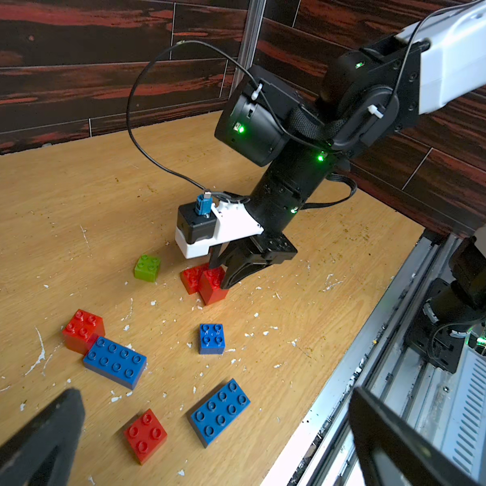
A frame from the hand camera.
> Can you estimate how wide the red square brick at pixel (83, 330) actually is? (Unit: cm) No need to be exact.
4
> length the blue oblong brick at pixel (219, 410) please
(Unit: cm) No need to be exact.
7
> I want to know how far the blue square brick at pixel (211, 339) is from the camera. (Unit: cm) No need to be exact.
35
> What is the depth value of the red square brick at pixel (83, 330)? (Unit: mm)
309
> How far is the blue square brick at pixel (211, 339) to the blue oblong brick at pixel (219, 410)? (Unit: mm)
77
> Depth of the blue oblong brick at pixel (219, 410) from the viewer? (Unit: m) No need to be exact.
0.30
